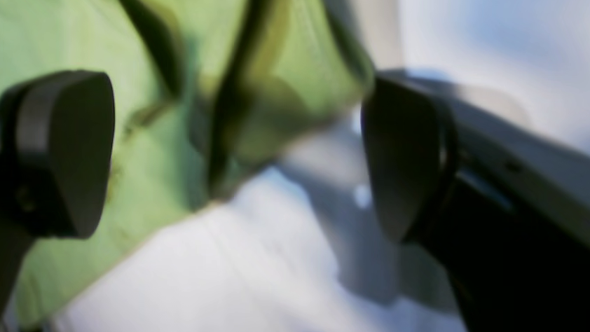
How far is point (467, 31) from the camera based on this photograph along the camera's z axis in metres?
0.095

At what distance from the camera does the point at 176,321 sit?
23.8 cm

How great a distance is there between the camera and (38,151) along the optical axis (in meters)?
0.064

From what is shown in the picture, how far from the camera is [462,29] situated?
9.6 cm

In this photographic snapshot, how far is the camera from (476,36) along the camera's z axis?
0.311 feet

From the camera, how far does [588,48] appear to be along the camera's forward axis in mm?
85
